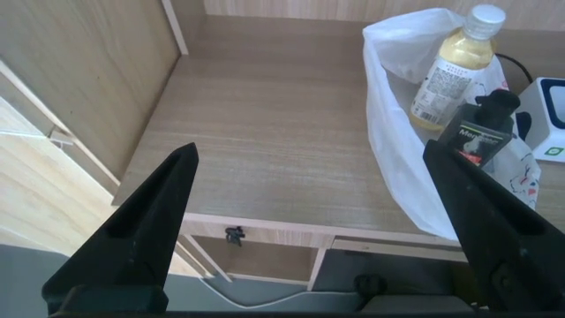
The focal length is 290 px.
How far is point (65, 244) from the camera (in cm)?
84.8
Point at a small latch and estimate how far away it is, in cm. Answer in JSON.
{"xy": [234, 233], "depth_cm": 43.3}
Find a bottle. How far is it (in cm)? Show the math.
Pixel: (465, 54)
Opposite edges: (439, 53), (473, 78)
Size in the image = sqrt((473 - 439)^2 + (78 - 53)^2) = 42 px
True size ≈ 5.4 cm
Depth = focal length * true size / size in the image = 290 * 5.4 / 42 = 37.3 cm
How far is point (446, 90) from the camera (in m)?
0.41
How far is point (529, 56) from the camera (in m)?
0.58
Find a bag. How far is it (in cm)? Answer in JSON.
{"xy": [404, 38], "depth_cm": 44.8}
